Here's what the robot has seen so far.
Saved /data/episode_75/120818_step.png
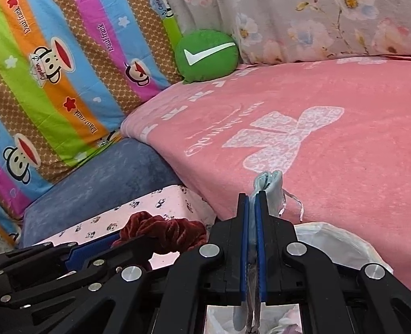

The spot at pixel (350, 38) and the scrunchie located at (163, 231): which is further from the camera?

the spot at pixel (350, 38)

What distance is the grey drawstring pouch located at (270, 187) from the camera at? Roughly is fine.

around 14 cm

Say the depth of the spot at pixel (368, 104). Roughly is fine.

around 47 cm

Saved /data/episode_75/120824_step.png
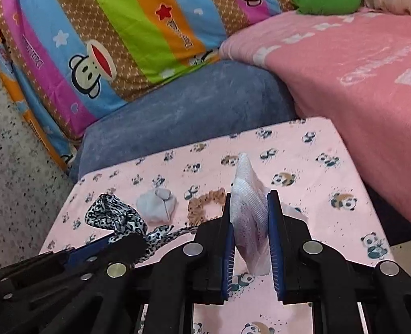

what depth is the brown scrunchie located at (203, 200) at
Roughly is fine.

around 38 cm

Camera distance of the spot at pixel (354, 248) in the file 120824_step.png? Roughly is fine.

around 23 cm

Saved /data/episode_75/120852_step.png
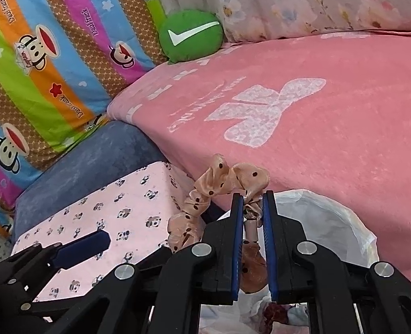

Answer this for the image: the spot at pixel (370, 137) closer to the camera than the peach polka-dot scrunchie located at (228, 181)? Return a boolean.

false

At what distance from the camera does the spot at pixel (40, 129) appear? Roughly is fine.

around 96 cm

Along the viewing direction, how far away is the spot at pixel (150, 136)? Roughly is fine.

around 82 cm

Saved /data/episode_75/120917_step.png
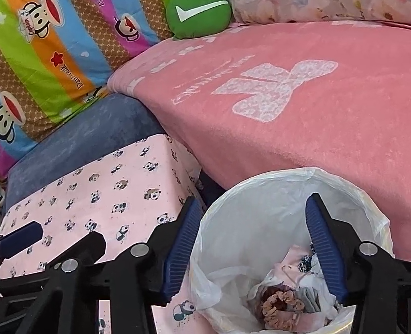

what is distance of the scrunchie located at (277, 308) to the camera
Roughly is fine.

around 36 cm

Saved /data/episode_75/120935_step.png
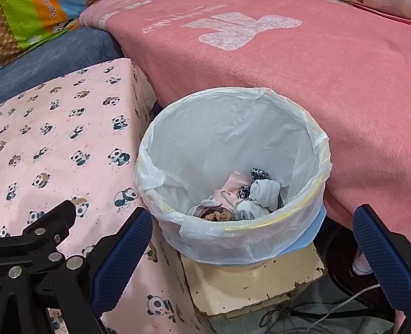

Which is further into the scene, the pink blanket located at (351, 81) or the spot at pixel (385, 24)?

the spot at pixel (385, 24)

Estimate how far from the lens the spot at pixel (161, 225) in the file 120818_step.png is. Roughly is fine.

around 16 cm

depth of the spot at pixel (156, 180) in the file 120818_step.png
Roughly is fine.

around 94 cm

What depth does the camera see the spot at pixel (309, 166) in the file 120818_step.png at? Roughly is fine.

around 41 cm

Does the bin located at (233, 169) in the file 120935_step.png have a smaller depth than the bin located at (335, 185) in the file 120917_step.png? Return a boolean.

false

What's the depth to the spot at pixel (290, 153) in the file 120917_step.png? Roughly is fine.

around 35 cm

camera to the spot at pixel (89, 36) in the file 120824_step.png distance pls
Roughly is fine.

around 76 cm

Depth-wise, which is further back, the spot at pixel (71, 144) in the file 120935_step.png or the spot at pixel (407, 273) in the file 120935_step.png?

the spot at pixel (71, 144) in the file 120935_step.png

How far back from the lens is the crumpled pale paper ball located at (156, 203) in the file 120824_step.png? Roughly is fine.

around 38 cm

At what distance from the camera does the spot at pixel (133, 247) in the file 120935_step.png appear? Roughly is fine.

around 10 cm

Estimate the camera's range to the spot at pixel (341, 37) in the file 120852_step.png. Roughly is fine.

around 68 cm

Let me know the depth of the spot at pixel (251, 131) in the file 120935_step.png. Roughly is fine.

around 42 cm

